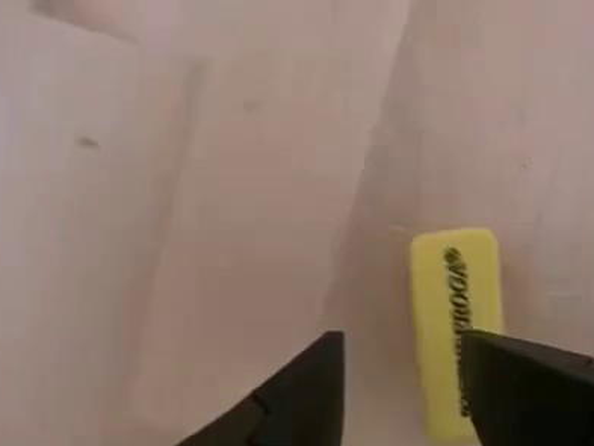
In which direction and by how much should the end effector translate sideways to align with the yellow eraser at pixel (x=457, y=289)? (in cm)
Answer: 1.2 centimetres right
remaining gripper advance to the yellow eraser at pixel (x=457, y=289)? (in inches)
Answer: 0.5 inches
